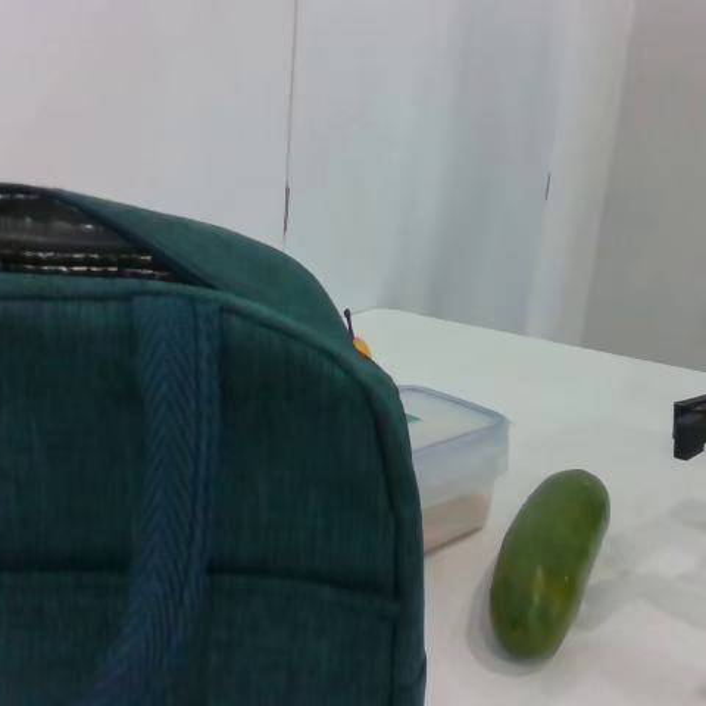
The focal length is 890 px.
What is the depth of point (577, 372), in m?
0.863
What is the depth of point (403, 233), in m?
1.037
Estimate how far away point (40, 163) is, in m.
0.581
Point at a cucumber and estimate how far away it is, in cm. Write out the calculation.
Position in the image: (549, 581)
Edges: (500, 546), (589, 577)
Apparent span = √((589 − 500)² + (577 − 546)²) = 94 px
Real span ≈ 4.4 cm
Depth = focal length × real span ÷ apparent span = 890 × 4.4 ÷ 94 = 41.7 cm
